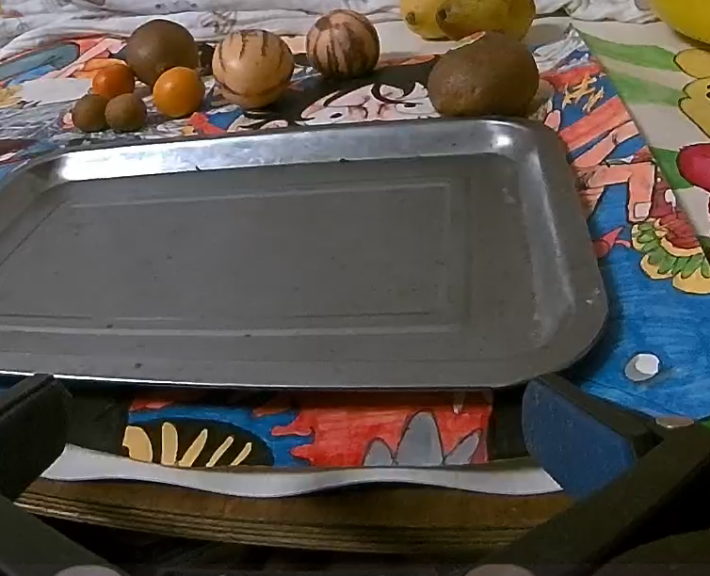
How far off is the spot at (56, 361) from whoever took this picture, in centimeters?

The spot at (56, 361) lies at roughly 22.5 cm from the camera.

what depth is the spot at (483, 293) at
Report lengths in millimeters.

The camera sees the spot at (483, 293) at a depth of 252 mm.

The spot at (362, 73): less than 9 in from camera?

No

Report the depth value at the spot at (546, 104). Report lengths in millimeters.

The spot at (546, 104) sits 375 mm from the camera.

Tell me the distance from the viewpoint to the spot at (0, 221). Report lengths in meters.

The camera is separated from the spot at (0, 221) by 0.351 m.

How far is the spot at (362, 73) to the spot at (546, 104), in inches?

The spot at (362, 73) and the spot at (546, 104) sit about 5.9 in from each other.

